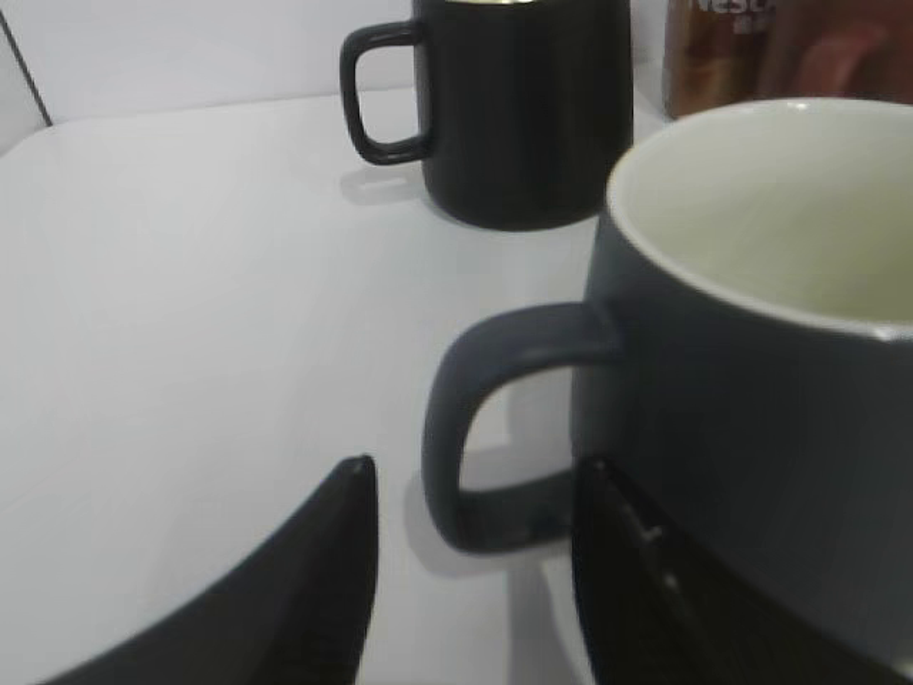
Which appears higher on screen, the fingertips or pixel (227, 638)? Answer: The fingertips are higher in the frame.
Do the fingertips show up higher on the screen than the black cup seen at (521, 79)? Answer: No.
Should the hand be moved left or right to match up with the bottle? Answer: Looks like right.
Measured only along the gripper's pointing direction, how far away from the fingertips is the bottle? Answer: 23.9 centimeters from the fingertips.
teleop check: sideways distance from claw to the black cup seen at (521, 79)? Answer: Something like 1.9 centimeters right.
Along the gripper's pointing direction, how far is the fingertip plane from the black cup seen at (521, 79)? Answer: The black cup seen at (521, 79): 16.0 centimeters.
